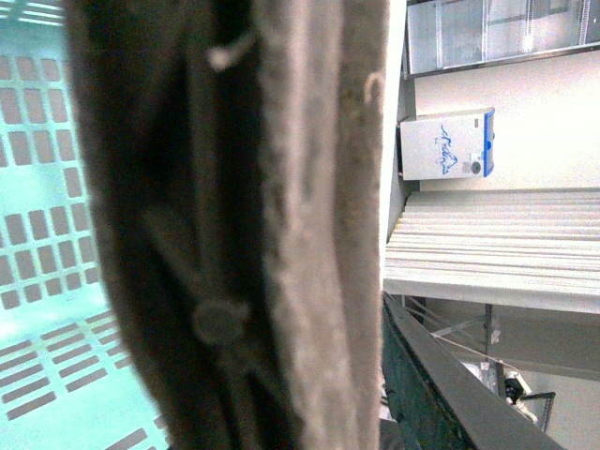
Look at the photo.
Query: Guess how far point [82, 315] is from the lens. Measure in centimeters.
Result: 27.8 cm, roughly.
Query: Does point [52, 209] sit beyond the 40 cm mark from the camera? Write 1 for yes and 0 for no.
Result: 0
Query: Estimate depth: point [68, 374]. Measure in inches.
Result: Close to 9.9 in.
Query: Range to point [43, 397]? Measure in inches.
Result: It's about 9.6 in away.
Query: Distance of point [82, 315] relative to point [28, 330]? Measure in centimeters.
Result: It comes to 3.4 cm.
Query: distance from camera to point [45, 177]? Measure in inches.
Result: About 10.1 in.
